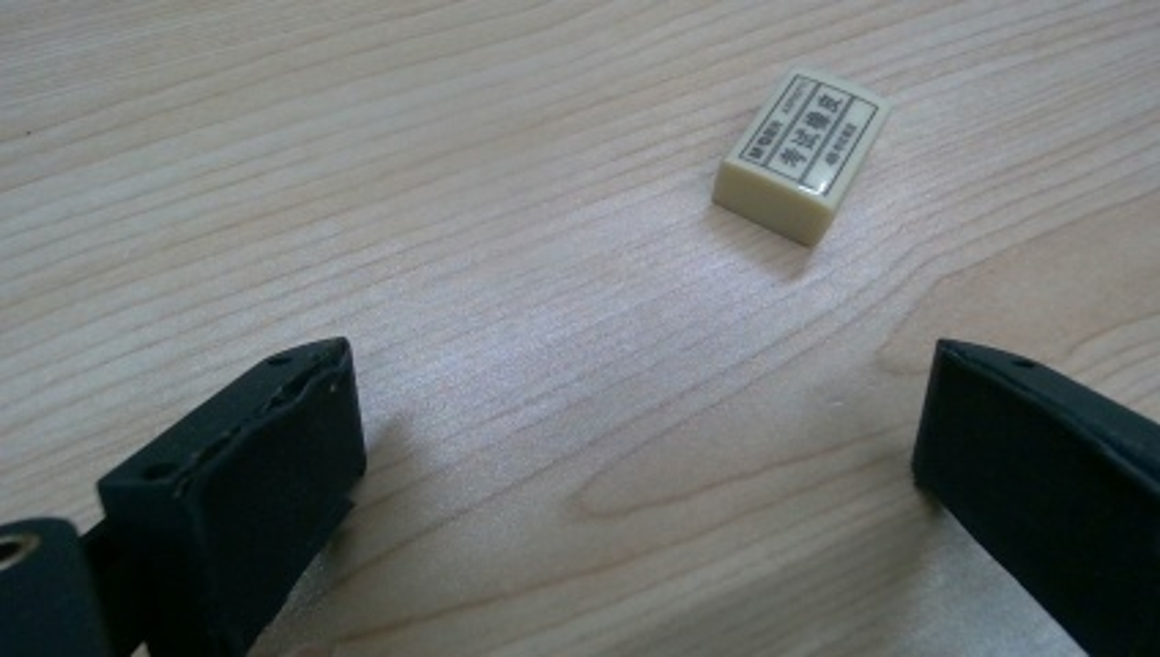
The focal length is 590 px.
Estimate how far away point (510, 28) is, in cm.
14.7
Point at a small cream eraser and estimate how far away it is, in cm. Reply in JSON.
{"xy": [792, 165], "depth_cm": 11.1}
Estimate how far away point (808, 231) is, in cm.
11.4
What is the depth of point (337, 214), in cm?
12.1
